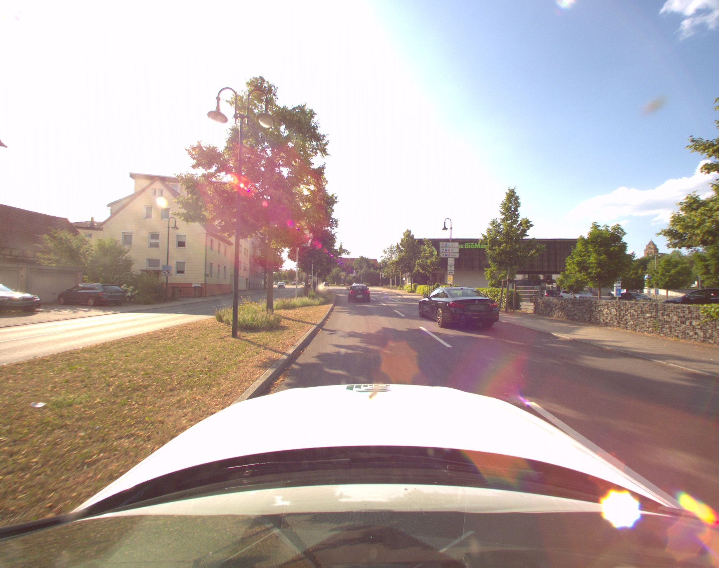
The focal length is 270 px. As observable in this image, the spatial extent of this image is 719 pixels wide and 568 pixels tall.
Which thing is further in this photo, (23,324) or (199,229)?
(199,229)

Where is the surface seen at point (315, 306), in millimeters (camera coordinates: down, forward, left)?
(1476, 16766, 3063)

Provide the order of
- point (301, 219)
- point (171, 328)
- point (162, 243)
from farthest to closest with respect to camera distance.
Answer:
point (162, 243)
point (301, 219)
point (171, 328)

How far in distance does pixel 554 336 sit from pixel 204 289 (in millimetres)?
30802

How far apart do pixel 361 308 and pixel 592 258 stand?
14837mm

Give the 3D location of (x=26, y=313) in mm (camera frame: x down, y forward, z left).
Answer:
(1436, 12456, 15671)

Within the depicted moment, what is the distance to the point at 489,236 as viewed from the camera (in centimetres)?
1335

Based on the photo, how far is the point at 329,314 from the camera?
13.4 metres

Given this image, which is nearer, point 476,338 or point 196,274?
point 476,338

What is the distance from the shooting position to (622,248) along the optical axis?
16251mm

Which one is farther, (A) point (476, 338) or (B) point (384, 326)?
(B) point (384, 326)

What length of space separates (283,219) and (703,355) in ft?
36.2

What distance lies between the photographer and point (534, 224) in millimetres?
12322

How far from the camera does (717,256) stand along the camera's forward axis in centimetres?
1678

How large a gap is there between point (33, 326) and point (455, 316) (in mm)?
15630

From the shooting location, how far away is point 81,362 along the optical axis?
4731mm

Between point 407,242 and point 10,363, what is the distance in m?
35.4

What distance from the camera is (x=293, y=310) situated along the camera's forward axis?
1428 cm

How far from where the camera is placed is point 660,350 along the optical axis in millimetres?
5692

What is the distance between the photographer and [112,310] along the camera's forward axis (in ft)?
52.6

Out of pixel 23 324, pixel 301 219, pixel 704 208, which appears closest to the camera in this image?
pixel 704 208

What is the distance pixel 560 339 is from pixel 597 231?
48.9 feet

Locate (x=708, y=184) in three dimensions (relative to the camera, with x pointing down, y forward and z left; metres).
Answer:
(-2.03, 5.64, -7.20)
